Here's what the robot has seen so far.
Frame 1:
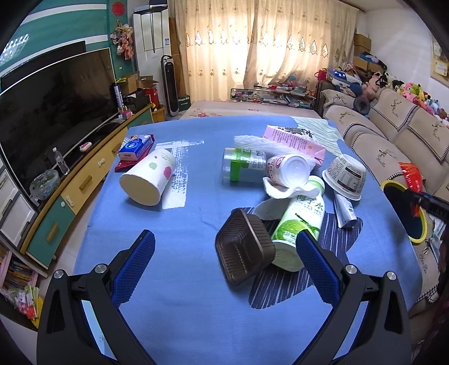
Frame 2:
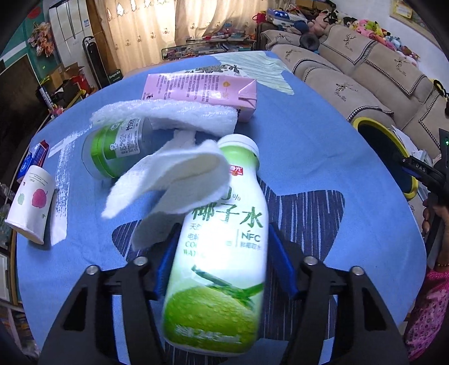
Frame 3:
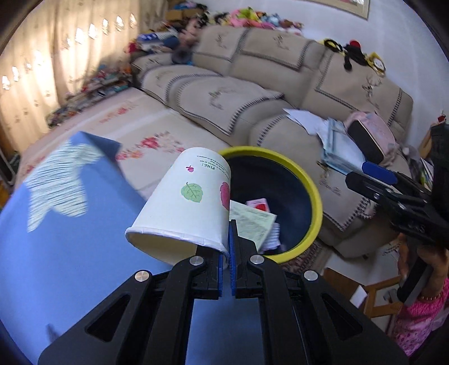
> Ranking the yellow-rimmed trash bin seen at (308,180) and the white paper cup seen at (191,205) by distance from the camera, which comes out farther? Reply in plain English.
Seen from the camera, of the yellow-rimmed trash bin seen at (308,180) and the white paper cup seen at (191,205) the further one is the yellow-rimmed trash bin.
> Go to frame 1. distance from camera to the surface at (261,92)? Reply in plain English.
The distance from the camera to the surface at (261,92) comes out to 2.28 m.
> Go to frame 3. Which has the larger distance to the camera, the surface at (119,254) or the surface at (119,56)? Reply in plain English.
Of the two, the surface at (119,254) and the surface at (119,56), the farther is the surface at (119,56).
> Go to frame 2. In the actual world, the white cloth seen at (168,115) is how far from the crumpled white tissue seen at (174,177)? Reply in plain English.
The white cloth seen at (168,115) and the crumpled white tissue seen at (174,177) sit about 0.07 m from each other.
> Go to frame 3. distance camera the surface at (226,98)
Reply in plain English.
The distance between the lens and the surface at (226,98) is 0.94 m.
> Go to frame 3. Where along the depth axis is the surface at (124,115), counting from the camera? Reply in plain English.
The surface at (124,115) lies at roughly 1.31 m from the camera.
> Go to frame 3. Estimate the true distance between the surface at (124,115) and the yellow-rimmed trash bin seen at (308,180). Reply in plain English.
The actual distance between the surface at (124,115) and the yellow-rimmed trash bin seen at (308,180) is close to 1.59 m.
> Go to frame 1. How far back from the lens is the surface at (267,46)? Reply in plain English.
The distance between the lens and the surface at (267,46) is 1.95 m.
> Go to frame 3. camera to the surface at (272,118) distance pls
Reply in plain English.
From the lens, the surface at (272,118) is about 0.86 m away.
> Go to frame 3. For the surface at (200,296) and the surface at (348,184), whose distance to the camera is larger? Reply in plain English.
Comparing how far the surface at (200,296) and the surface at (348,184) are from the camera, the farther is the surface at (348,184).
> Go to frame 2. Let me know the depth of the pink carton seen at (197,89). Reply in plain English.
From where the picture was taken, the pink carton seen at (197,89) is about 0.15 m away.
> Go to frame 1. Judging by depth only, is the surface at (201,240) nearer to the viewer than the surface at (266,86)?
yes
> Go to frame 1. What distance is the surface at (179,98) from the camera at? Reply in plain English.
The surface at (179,98) sits 2.44 m from the camera.
